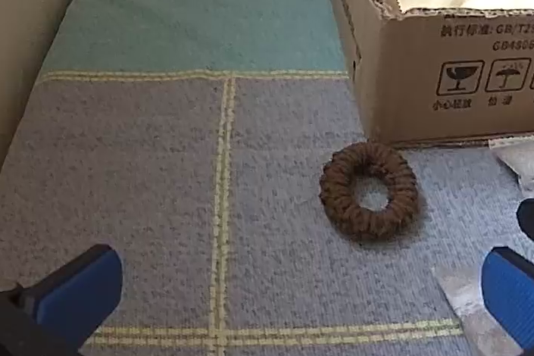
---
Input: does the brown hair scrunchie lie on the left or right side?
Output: right
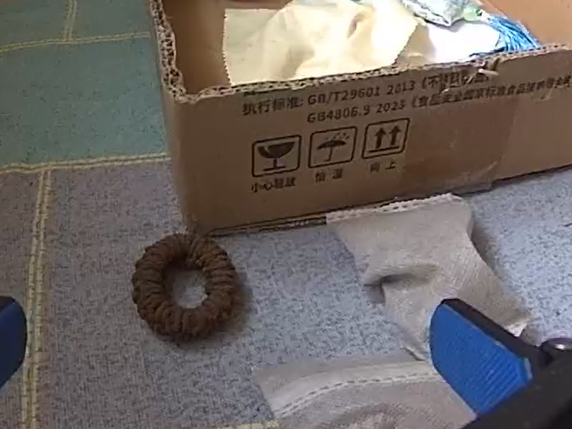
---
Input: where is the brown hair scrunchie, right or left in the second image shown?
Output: left
